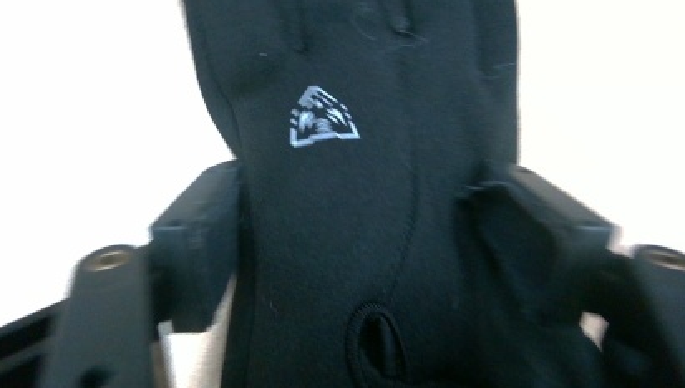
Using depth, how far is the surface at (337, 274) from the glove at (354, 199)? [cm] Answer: 2.1 centimeters
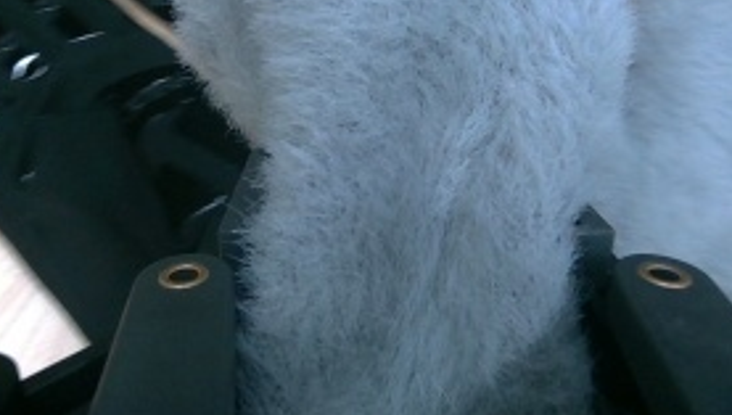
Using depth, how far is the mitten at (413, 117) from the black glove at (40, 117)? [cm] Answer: 17.7 centimeters
